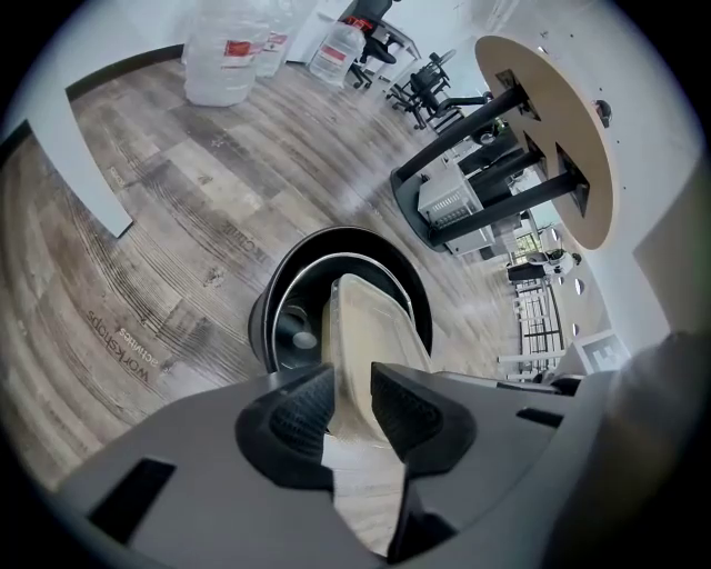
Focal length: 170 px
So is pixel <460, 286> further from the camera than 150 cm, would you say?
no
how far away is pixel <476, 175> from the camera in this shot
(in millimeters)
about 965 mm
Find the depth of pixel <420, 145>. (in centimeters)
about 155.2 cm
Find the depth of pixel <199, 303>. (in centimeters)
about 27.5 cm
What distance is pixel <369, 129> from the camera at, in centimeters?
about 91.5 cm
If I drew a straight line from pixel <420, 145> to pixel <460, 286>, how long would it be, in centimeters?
about 165.9 cm
